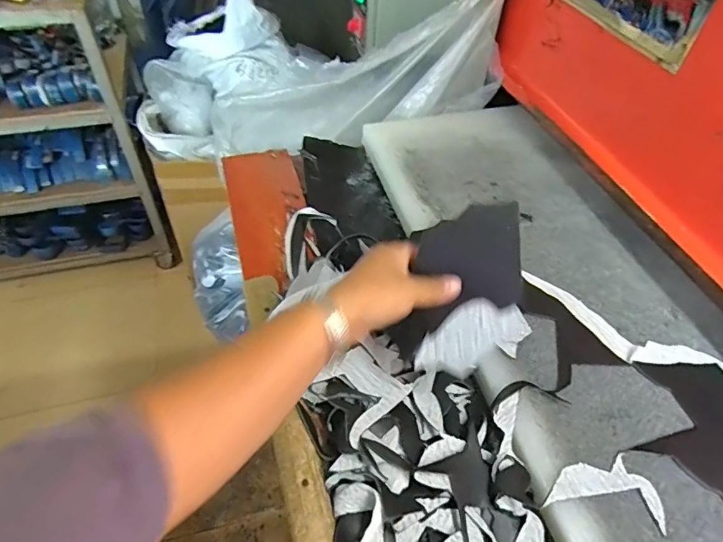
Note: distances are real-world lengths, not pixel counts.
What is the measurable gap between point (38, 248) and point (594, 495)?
1909 millimetres

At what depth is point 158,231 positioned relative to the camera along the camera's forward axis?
1.820 meters

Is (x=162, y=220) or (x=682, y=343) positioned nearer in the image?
(x=682, y=343)

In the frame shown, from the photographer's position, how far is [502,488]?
1.512 feet

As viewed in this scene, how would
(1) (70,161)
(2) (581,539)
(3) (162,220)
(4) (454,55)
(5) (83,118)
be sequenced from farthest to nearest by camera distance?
(3) (162,220) → (1) (70,161) → (5) (83,118) → (4) (454,55) → (2) (581,539)

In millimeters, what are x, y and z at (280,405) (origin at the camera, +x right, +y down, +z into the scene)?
(-62, 103, 364)

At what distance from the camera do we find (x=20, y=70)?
140.7cm

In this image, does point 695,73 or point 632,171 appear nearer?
point 695,73

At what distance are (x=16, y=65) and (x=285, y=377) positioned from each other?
1.566 m

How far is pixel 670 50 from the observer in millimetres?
547

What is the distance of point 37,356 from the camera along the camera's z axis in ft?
5.811

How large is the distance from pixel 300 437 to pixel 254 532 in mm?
1022

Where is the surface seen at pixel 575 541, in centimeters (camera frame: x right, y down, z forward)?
(18.9, 23.8, 41.9)

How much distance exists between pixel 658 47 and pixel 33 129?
5.088 ft

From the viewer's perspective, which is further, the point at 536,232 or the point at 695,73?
the point at 536,232

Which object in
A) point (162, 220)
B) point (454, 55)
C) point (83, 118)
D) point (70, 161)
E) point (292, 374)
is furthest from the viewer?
point (162, 220)

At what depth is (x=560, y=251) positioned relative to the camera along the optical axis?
654 mm

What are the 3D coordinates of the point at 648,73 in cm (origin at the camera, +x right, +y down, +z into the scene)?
(35.4, -24.4, 58.5)

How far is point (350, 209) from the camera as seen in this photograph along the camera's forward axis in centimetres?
74.4

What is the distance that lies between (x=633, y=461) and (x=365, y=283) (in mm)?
319

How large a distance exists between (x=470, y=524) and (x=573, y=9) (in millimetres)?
699

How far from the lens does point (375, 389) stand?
512mm

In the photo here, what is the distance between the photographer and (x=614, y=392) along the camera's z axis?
511mm
